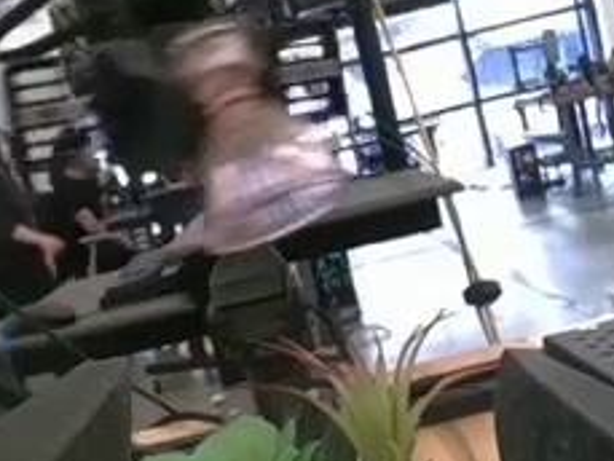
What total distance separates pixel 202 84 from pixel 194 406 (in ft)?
1.953

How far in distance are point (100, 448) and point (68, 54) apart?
1.225 ft

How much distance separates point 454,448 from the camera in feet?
2.294

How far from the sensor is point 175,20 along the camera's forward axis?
466mm

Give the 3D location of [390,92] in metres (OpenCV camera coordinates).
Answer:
(0.163, -0.278, 1.780)

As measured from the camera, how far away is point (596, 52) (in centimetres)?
538.3

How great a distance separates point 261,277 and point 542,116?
499.2 cm

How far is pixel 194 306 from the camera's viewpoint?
128.5 cm

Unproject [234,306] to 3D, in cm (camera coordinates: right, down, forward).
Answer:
(-6.3, 6.5, 74.2)

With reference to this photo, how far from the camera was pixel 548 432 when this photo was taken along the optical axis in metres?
0.094

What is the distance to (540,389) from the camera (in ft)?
0.316

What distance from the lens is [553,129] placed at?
5466 millimetres

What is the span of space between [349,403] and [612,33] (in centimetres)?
549.3

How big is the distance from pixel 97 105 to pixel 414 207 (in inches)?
34.95

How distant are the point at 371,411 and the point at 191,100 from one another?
6.52 inches

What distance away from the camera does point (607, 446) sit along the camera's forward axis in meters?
0.083

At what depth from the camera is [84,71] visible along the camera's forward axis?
0.425m

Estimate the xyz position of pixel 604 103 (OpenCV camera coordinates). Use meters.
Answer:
(1.763, -0.759, 5.348)
